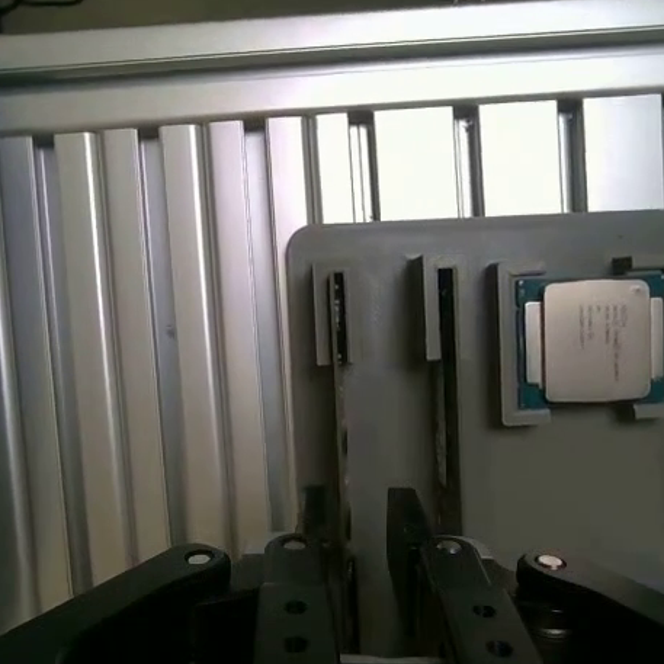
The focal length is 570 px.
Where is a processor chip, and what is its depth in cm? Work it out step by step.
Location: (599, 342)
Edges: (598, 279), (598, 401)
Size in pixels = 401 - 279 = 122 px
Physical size ≈ 4.2 cm
Distance from the camera = focal length * physical size / size in pixels = 570 * 4.2 / 122 = 19.6 cm
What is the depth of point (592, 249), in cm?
20.9
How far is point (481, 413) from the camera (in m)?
0.211
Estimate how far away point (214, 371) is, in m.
0.218
